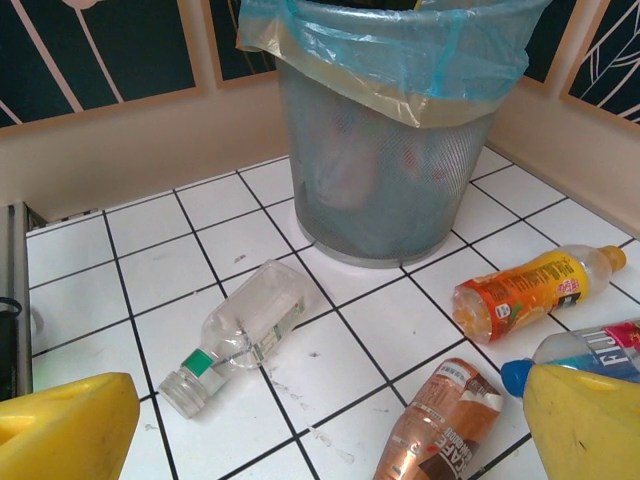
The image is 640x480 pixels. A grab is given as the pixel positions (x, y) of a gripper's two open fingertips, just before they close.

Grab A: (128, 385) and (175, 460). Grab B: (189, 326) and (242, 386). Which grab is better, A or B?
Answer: B

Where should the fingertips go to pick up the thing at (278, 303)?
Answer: [[231, 291], [290, 341]]

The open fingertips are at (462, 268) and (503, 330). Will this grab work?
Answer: No

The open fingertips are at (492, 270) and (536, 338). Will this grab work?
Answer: Yes

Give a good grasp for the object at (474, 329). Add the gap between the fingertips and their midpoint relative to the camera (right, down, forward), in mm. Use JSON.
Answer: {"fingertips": [[496, 270], [574, 321]], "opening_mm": 89, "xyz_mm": [224, 53, 412]}

